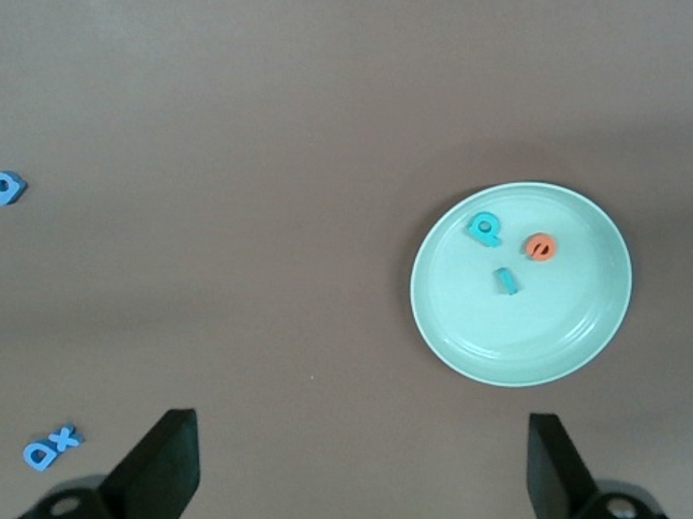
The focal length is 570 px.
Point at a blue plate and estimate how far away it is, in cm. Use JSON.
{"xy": [527, 338], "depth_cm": 54.3}
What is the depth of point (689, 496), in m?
0.60
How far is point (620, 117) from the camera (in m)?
0.49
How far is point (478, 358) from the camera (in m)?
0.54
